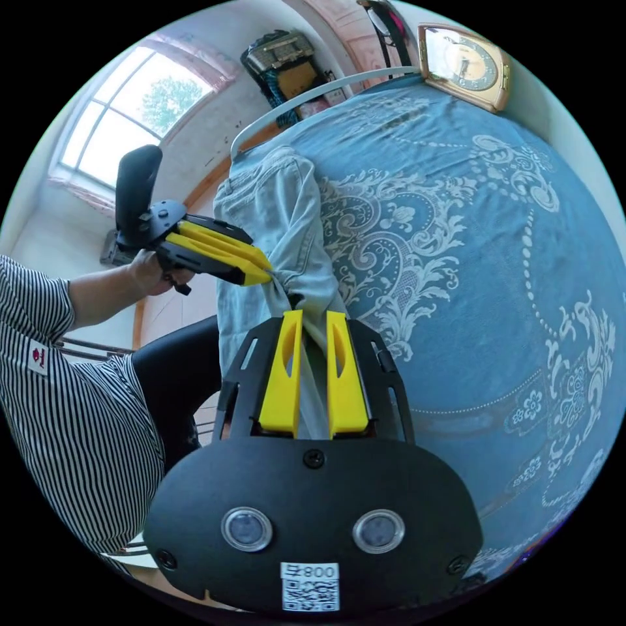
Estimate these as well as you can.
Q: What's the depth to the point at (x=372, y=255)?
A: 29 centimetres
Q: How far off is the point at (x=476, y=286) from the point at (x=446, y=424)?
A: 20 centimetres
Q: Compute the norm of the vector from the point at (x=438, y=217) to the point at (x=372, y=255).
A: 14 centimetres
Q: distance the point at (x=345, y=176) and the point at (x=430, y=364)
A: 42 centimetres
